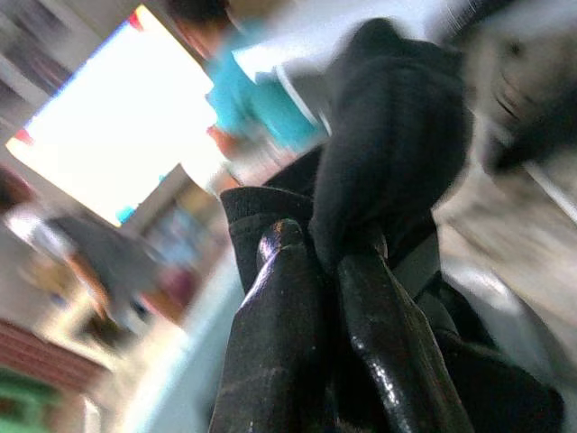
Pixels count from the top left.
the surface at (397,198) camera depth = 8 cm
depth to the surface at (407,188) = 8 cm
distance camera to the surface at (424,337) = 6 cm
